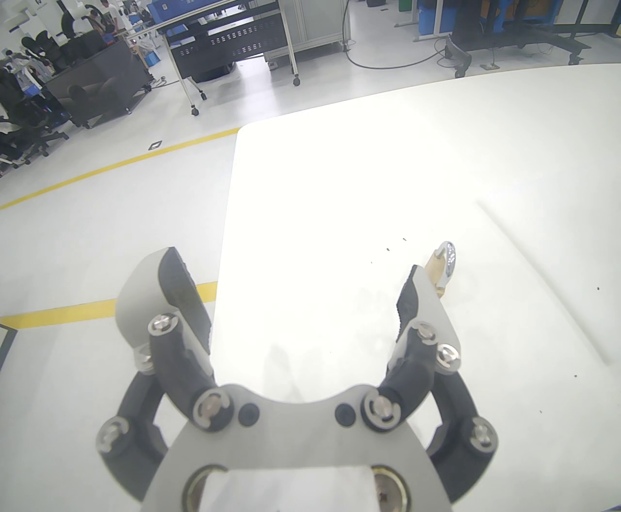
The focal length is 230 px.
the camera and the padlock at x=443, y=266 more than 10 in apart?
nope

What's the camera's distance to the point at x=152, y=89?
124.6 in

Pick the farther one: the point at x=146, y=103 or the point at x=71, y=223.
the point at x=146, y=103

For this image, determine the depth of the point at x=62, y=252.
60.1 in

